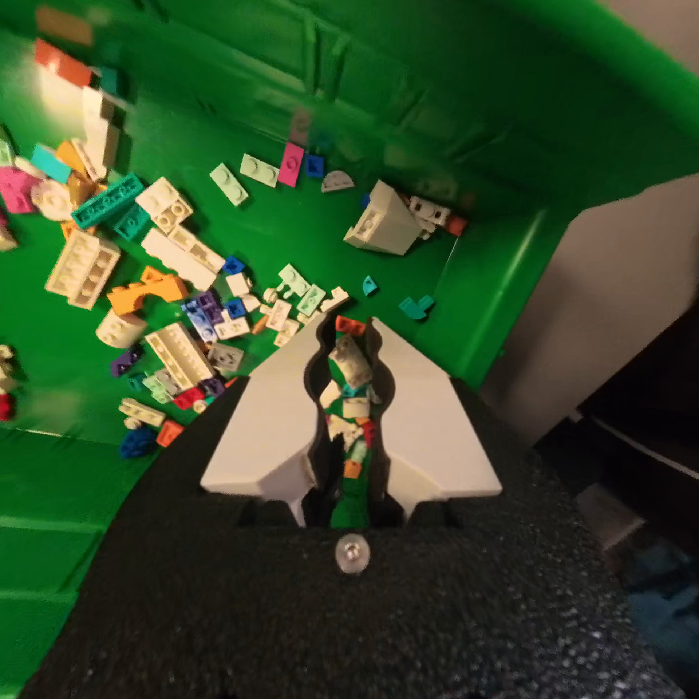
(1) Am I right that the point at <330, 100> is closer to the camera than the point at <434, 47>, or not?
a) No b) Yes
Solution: a
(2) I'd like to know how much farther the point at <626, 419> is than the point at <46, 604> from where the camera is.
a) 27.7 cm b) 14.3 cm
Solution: a
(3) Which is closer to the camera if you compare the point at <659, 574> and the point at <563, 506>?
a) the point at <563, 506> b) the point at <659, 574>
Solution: a
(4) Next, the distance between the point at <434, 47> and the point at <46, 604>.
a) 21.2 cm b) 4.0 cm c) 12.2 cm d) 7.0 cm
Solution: a
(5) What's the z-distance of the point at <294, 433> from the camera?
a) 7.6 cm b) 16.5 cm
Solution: a
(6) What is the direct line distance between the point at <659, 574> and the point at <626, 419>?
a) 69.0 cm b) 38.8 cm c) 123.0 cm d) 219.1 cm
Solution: d
